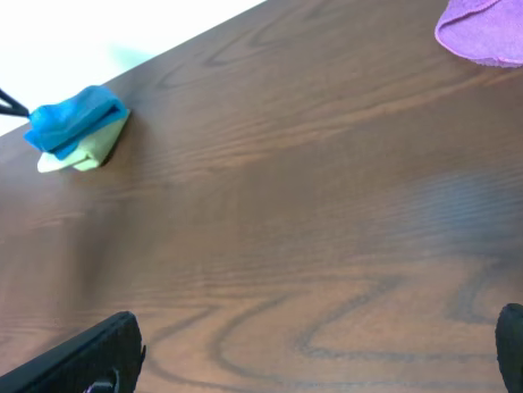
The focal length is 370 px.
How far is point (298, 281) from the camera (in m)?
0.356
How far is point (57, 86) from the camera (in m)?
0.808
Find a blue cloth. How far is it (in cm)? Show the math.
Position in the image: (67, 120)
Endpoints: (33, 146), (110, 91)
Apparent size = √((110 - 33)² + (146 - 91)²) = 95 px
Physical size ≈ 15.0 cm
Distance from the camera = focal length · physical size / apparent size = 370 · 15.0 / 95 = 58.4 cm
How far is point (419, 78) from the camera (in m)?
0.405
